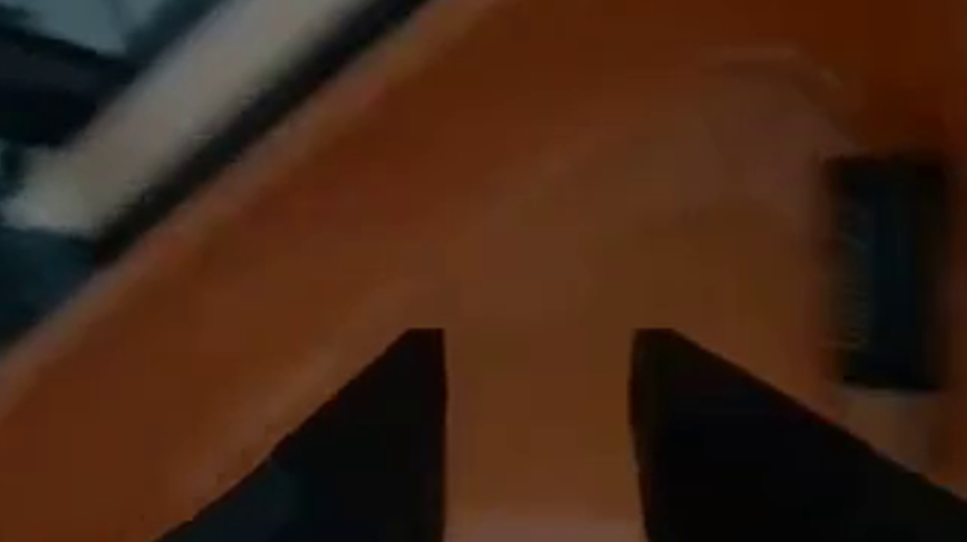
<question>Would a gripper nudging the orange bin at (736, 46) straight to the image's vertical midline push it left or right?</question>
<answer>left</answer>
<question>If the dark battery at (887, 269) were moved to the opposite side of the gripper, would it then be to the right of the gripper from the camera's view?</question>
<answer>no</answer>
